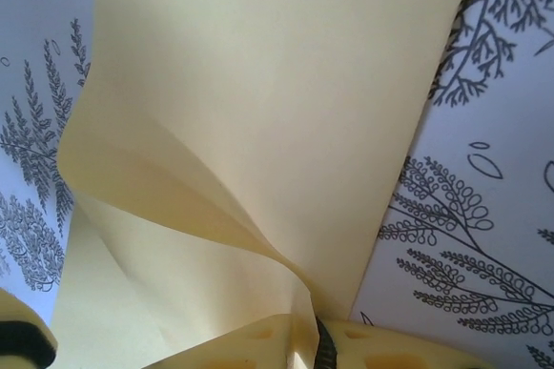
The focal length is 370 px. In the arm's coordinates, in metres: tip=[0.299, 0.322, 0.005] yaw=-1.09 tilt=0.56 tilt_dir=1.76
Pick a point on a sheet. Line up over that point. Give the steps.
Sheet: pixel (266, 83)
Spot straight below the gripper: (312, 329)
Offset right in the picture ≈ -0.010 m
Offset up in the picture ≈ 0.059 m
Picture right, in the arm's axes = (cos(yaw), sin(yaw)) = (cos(-1.09), sin(-1.09)) = (0.462, -0.887)
Picture up, in the arm's axes = (-sin(yaw), cos(yaw)) = (0.887, 0.462)
Move = offset right · picture right + offset up · picture up = -0.010 · (0.462, -0.887) + 0.059 · (0.887, 0.462) = (0.048, 0.036) m
New position = tip + move = (0.299, 0.322) + (0.048, 0.036) = (0.347, 0.358) m
Distance to move = √(0.048² + 0.036²) = 0.060 m
Lined up already (within 0.02 m)? 0.060 ≥ 0.02, so no
